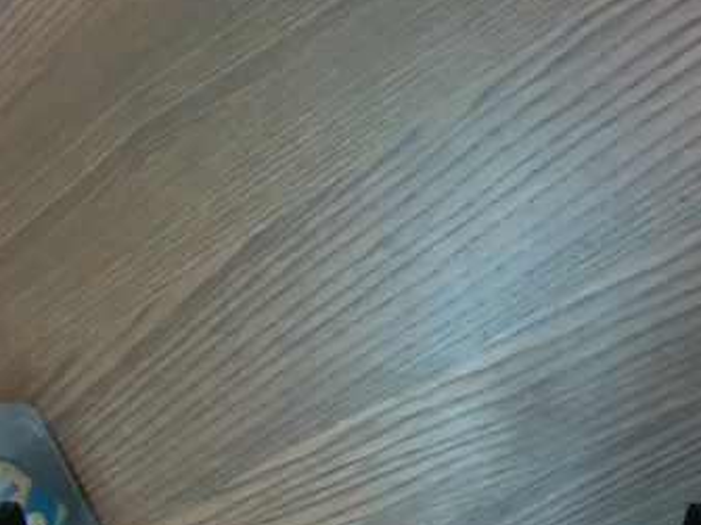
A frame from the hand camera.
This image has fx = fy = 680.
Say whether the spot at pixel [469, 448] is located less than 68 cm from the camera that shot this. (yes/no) yes
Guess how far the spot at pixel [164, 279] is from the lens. around 42.1 cm
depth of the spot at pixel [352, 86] around 39.0 cm
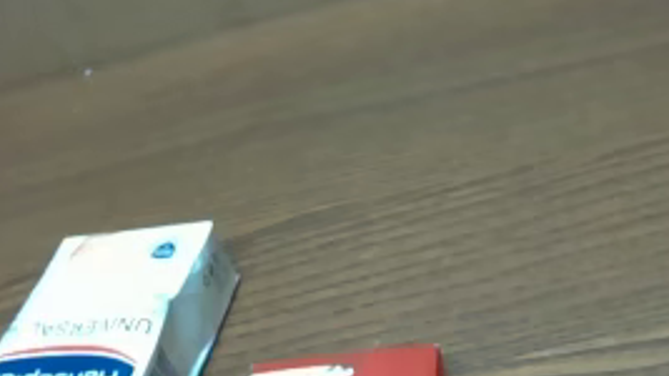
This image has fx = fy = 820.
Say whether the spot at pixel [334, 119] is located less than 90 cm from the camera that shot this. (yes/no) yes
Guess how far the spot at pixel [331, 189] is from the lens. around 42.6 cm
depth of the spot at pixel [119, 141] around 53.3 cm
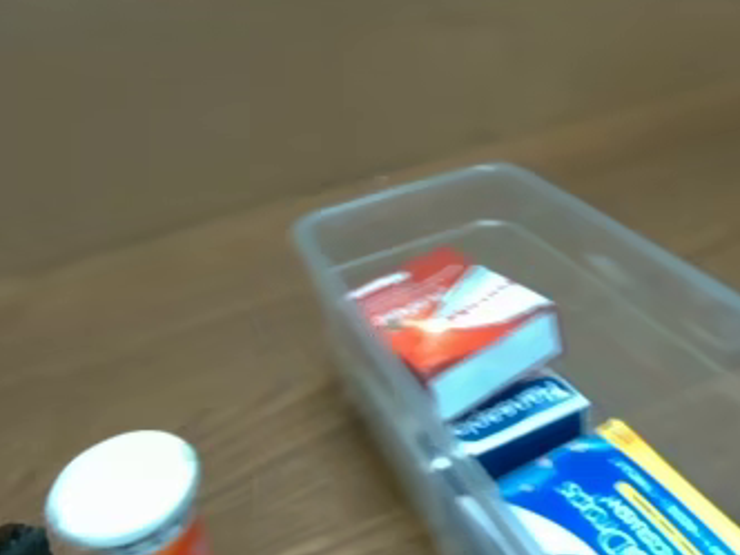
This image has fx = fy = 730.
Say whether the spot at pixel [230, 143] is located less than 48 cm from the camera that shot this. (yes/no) no
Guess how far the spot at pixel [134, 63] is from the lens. around 55.6 cm
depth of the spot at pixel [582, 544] around 19.2 cm
